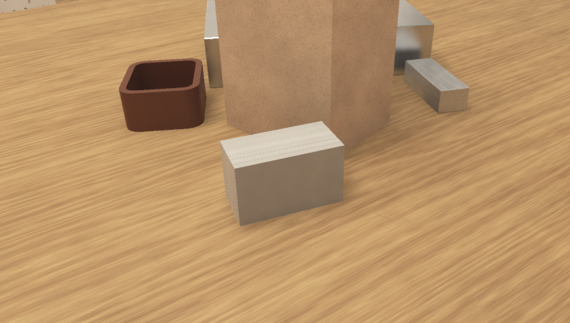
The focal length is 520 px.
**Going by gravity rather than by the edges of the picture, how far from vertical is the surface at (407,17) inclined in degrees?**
90 deg.

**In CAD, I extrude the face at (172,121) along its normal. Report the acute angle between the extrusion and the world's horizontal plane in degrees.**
0 deg.

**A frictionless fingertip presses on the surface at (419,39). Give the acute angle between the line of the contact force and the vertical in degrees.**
90 deg.

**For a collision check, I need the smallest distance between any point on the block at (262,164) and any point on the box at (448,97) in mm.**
151 millimeters.

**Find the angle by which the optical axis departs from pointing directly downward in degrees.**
59 deg.

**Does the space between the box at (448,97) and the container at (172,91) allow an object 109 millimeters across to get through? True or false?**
True.

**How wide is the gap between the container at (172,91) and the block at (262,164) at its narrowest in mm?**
116 millimeters.

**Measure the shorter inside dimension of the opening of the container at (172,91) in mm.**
60 millimeters.

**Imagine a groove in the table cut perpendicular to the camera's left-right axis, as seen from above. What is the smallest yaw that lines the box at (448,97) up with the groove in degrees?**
11 deg.

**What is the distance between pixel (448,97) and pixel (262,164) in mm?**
229 millimeters.

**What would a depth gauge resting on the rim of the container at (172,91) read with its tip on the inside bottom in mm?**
32 millimeters.

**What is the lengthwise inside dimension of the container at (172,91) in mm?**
69 millimeters.

